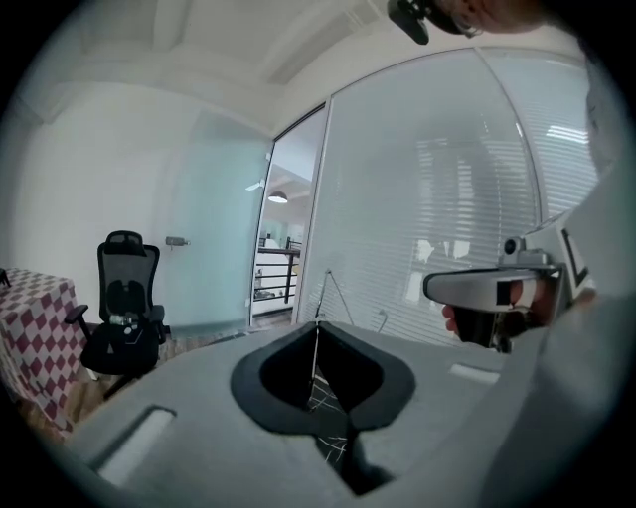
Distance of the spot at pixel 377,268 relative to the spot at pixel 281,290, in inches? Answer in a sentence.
From the spot at pixel 281,290 to the spot at pixel 377,268 it is 82.3 in.
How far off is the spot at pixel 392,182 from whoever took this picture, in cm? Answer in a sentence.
The spot at pixel 392,182 sits 61.1 cm from the camera.
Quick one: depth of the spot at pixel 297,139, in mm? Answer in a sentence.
Seen from the camera, the spot at pixel 297,139 lies at a depth of 1491 mm.
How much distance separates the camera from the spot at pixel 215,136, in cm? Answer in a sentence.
Relative to the camera, the spot at pixel 215,136 sits at a depth of 112.8 cm.
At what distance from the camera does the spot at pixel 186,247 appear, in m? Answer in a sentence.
The distance from the camera to the spot at pixel 186,247 is 1.168 m.
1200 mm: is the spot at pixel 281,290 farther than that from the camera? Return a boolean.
True
